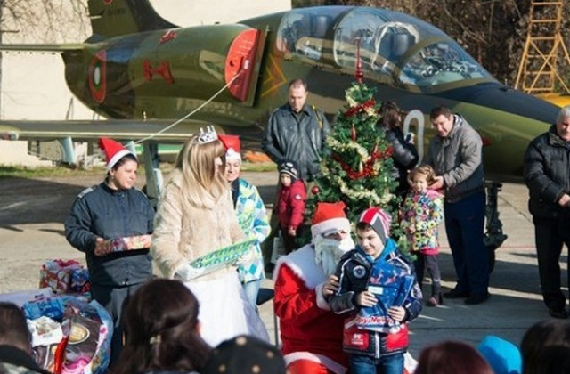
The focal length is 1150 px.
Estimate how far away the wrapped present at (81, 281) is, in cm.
821.1
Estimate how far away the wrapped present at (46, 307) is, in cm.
719.5
